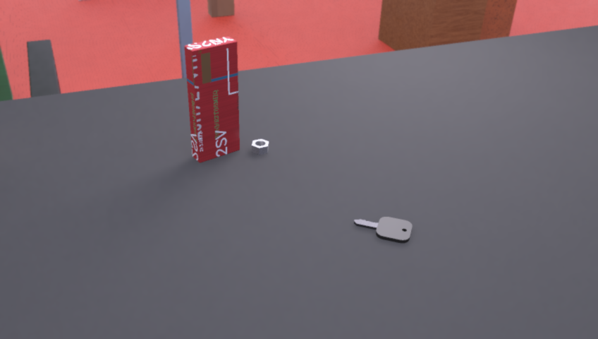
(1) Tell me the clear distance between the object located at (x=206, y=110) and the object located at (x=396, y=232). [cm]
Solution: 15.8
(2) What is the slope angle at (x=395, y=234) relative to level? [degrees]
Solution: 0
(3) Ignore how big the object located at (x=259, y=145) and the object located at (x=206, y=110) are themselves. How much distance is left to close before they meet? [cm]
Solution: 1.3
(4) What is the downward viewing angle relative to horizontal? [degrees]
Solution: 32
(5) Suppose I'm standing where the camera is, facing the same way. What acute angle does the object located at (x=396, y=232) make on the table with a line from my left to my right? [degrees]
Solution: 17
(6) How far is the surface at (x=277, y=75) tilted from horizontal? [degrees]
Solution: 0
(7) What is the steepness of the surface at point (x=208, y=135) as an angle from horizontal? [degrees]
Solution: 90
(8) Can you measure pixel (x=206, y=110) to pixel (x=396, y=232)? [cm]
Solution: 20.9
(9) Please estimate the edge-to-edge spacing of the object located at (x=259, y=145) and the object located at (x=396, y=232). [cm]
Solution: 13.7
